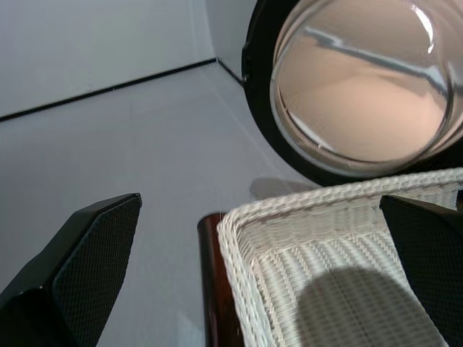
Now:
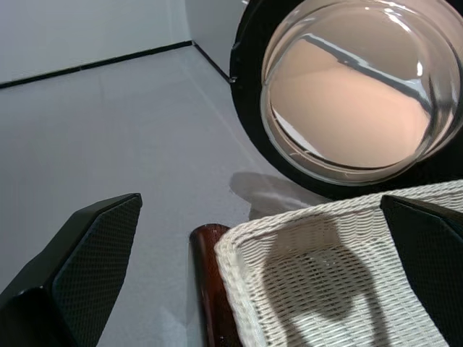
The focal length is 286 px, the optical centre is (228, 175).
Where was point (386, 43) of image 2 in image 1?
[392, 23]
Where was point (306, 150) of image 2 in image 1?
[319, 145]
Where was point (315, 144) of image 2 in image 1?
[329, 140]
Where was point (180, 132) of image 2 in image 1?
[202, 142]
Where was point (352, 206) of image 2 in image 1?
[363, 189]
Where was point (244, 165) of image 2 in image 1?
[265, 172]
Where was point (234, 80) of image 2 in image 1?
[245, 79]
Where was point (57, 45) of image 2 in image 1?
[92, 68]
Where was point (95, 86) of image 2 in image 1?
[124, 103]
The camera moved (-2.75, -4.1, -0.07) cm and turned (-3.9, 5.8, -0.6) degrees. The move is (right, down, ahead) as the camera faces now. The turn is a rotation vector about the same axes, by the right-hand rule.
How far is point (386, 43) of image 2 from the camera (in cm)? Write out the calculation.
In image 1: (392, 23)
Lens distortion: small
Without the rotation = (392, 23) rotated by (3.9, -5.8, 0.6) degrees = (362, 7)
Shift in y = 7 - 43 = -36 px
Pixels from centre = 7 - 175 = -168 px
Depth = (focal length × move down - pixels from centre × move ahead) / shift = (286 × (-4.1) - (-168) × (-0.07)) / (-36) = (-1172.6 - 11.76) / (-36) = -1184.36 / (-36) = 32.9 cm
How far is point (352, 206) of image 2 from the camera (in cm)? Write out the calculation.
In image 1: (363, 189)
Lens distortion: small
Without the rotation = (363, 189) rotated by (3.9, -5.8, 0.6) degrees = (329, 171)
Shift in y = 171 - 206 = -35 px
Pixels from centre = 171 - 175 = -4 px
Depth = (focal length × move down - pixels from centre × move ahead) / shift = (286 × (-4.1) - (-4) × (-0.07)) / (-35) = (-1172.6 - 0.28) / (-35) = -1172.88 / (-35) = 33.5 cm
